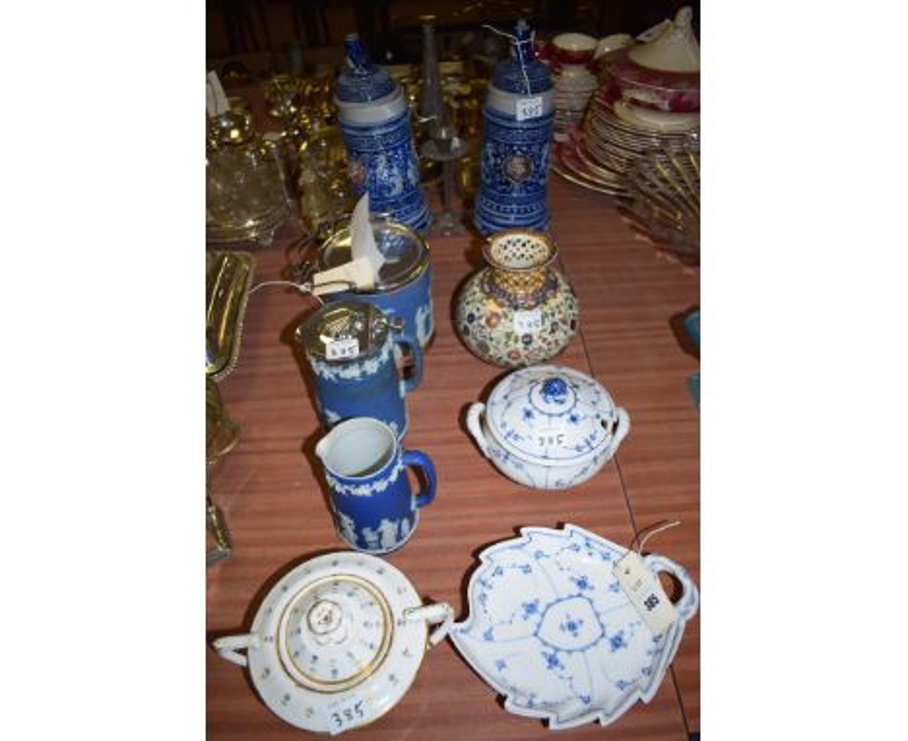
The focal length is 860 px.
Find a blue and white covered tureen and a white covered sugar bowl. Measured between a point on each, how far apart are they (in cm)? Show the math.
Blue and white covered tureen: at (548, 427), depth ≈ 94.5 cm
White covered sugar bowl: at (336, 643), depth ≈ 77.7 cm
Difference in the image plane ≈ 27.8 cm
Depth difference = 94.5 − 77.7 = 16.8 cm
Distance = √(difference in the image plane² + depth difference²) = √(27.8² + 16.8²) = 32.5 cm
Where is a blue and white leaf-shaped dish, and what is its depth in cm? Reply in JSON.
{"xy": [565, 627], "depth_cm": 88.9}
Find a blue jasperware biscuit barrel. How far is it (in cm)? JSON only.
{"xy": [392, 276], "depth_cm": 105.3}
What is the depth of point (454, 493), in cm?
104.9
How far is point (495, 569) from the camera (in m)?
0.934
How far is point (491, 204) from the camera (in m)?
1.348
